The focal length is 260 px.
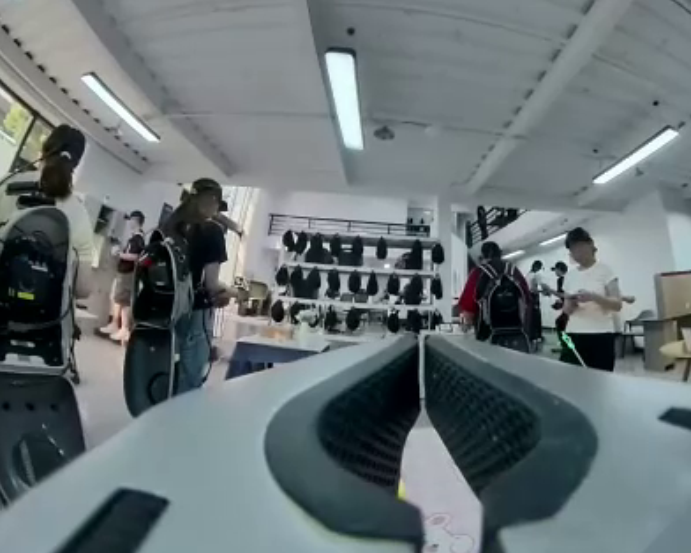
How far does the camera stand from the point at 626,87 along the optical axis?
3.572ft

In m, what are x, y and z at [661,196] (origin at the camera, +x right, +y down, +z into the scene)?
(4.979, -0.963, 2.249)

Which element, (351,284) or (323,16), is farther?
(351,284)

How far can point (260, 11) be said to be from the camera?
4.447 ft

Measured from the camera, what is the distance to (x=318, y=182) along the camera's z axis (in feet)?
12.940

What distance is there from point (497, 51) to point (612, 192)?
12.448ft

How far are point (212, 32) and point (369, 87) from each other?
1430mm

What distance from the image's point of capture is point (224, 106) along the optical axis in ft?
8.418

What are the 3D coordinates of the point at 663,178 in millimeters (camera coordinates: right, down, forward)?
(4976, -1246, 2136)

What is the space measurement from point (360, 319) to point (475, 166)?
8.191 ft

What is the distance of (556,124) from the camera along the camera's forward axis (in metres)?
1.877

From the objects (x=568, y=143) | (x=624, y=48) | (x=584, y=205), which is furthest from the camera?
(x=584, y=205)

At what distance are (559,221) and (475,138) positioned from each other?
3170 mm

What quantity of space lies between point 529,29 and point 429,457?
2.338m

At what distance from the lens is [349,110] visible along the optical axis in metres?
1.884

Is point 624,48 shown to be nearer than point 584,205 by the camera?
Yes

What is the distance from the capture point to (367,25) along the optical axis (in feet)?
4.472

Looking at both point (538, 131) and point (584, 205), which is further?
point (584, 205)

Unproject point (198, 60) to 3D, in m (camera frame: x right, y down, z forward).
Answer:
(-1.481, -1.808, 1.894)

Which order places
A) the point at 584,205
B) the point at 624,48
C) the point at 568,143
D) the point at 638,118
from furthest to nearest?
the point at 584,205 > the point at 568,143 > the point at 638,118 > the point at 624,48

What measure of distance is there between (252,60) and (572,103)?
3007mm

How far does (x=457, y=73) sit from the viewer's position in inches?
63.67

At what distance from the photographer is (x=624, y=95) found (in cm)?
118.2
